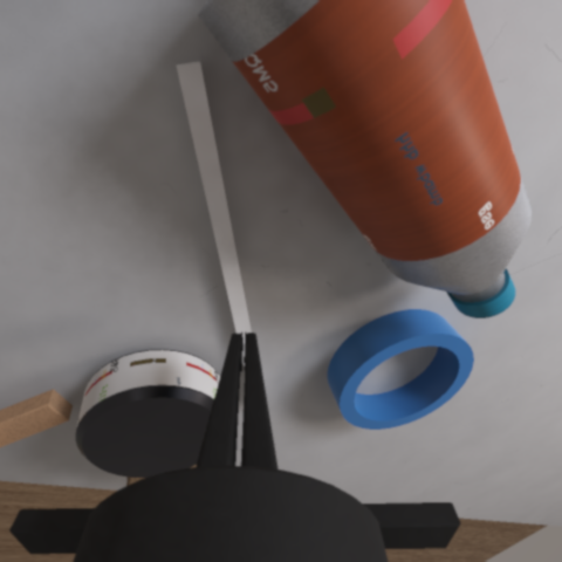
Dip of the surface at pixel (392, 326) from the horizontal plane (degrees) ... 90°
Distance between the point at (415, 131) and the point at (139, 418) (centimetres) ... 18.3 cm
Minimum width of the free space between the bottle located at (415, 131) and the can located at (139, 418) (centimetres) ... 11.7 cm
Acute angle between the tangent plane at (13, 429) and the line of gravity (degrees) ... 90°
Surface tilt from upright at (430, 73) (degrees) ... 82°
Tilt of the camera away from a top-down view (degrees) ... 38°
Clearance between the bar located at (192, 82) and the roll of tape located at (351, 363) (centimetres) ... 4.8 cm
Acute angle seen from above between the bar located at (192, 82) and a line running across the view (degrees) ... 85°
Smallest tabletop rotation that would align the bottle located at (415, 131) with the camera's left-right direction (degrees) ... 52°
